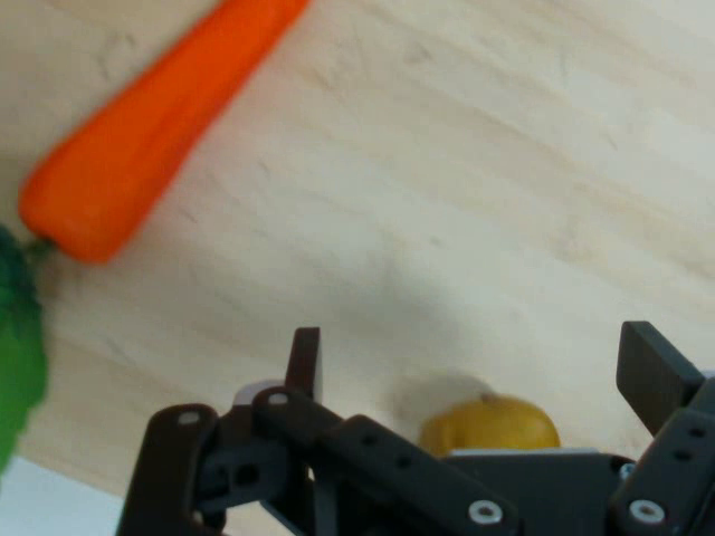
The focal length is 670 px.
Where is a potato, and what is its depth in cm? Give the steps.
Position in the image: (488, 424)
Opposite edges: (421, 428), (549, 418)
Size in the image = √((549 − 421)² + (428 − 418)²) = 128 px
Actual size ≈ 4.8 cm
Distance from the camera = focal length × actual size ÷ size in the image = 670 × 4.8 ÷ 128 = 25.1 cm
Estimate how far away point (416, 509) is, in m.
0.097
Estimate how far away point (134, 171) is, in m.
0.248
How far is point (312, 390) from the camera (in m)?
0.146
